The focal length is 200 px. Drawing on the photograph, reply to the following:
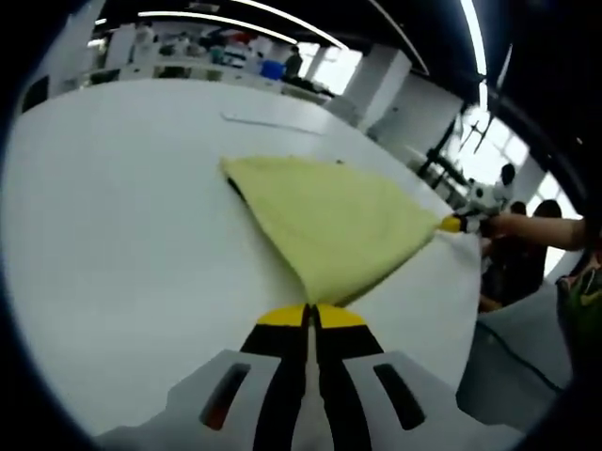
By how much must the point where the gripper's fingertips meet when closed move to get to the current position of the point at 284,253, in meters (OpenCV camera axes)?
(-0.017, -0.025, 0.030)

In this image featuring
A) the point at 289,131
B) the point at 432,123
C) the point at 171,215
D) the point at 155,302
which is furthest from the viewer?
the point at 432,123

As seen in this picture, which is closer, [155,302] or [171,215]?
[155,302]

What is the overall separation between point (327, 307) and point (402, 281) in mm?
138

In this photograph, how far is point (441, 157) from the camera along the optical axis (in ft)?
2.44

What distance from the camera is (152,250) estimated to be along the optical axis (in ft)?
0.38

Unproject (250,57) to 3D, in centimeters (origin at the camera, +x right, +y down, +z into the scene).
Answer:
(-83.6, -232.9, 205.5)

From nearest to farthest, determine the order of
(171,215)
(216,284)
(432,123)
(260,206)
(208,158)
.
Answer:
(216,284) → (171,215) → (260,206) → (208,158) → (432,123)

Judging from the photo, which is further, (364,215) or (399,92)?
(399,92)

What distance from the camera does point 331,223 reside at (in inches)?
8.16

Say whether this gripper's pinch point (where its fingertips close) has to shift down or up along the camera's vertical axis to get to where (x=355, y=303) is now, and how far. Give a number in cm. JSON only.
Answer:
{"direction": "down", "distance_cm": 2.1}

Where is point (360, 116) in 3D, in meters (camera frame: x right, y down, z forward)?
(1.105, -2.223, 3.778)

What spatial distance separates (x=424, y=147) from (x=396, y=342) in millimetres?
4771

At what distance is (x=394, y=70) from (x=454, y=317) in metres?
4.74

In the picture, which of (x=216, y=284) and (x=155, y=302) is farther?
(x=216, y=284)

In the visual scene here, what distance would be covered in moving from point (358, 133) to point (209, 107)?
2.295ft

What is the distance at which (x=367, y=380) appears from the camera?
47 millimetres

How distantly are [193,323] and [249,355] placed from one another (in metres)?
0.06

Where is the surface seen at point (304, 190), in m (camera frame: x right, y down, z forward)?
(-0.006, -0.035, 0.231)

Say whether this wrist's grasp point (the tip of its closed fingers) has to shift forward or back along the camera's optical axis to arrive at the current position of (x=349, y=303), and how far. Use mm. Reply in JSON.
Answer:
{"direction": "forward", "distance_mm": 33}

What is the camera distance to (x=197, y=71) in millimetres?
2769

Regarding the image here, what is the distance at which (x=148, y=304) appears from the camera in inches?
3.42

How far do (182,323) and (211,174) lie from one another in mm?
167

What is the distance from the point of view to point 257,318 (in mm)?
118

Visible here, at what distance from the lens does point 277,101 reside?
717mm

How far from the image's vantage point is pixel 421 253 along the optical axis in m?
0.28

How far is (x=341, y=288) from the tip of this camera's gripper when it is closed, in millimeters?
33
